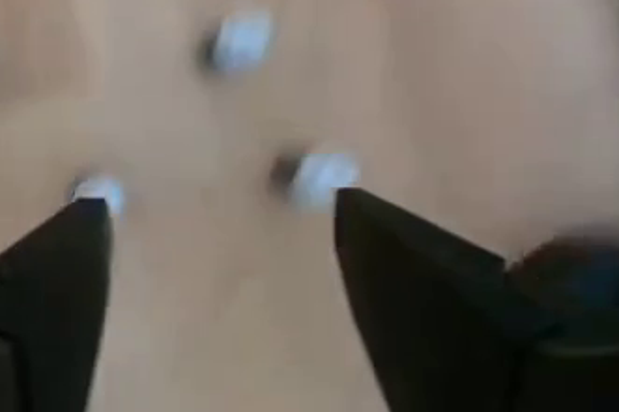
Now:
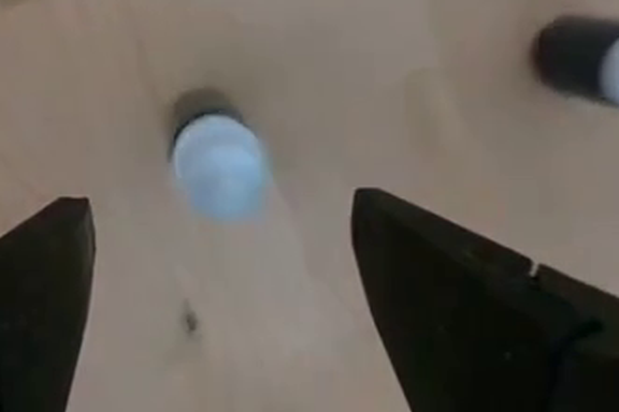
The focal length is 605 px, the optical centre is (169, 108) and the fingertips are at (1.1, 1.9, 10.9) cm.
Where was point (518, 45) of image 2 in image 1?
[261, 167]
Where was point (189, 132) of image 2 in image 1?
[80, 193]
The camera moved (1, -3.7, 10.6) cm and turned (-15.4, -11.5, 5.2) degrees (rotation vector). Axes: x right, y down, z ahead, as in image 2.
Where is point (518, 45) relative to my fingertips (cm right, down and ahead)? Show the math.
Same point in image 1: (261, 167)
Lens distortion: small
Corrected for the turn = (261, 167) rotated by (15.4, 11.5, -5.2) degrees = (391, -14)
Disparity in x = 391 − 518 = -127 px
Pixels from centre = 391 − 169 = 222 px
Depth = (focal length × move right − pixels from centre × move ahead) ÷ disparity = (605 × 1 − 222 × 10.6) ÷ (-127) = (605 − 2353.2) ÷ (-127) = -1748.2 ÷ (-127) = 13.8 cm
Right of the camera = (x − centre x) × depth ÷ focal length = (518 − 169) × 13.8 ÷ 605 = 8.0 cm
Down from the camera = (y − centre y) × depth ÷ focal length = (45 − 108) × 13.8 ÷ 605 = -1.4 cm
From the fingertips = (right, down, depth) − fingertips = (8.0, -1.4, 13.8) − (1.1, 1.9, 10.9) = (6.9, -3.3, 2.9) cm
Is that point where the fingertips would close? no
